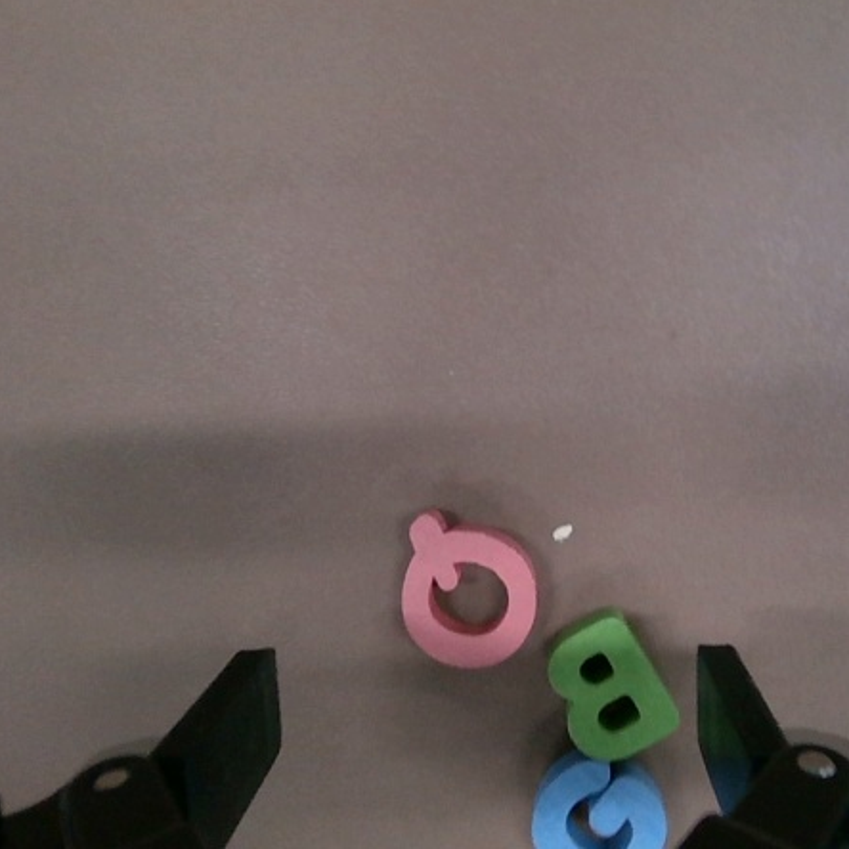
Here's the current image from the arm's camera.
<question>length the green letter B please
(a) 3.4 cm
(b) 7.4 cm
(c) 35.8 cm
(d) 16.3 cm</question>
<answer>a</answer>
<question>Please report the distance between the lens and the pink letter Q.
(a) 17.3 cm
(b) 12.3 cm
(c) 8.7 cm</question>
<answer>a</answer>
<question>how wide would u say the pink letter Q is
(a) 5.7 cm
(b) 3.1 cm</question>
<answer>b</answer>
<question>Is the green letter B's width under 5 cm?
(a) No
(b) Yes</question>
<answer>b</answer>
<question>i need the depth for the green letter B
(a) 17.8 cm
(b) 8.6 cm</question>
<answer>a</answer>
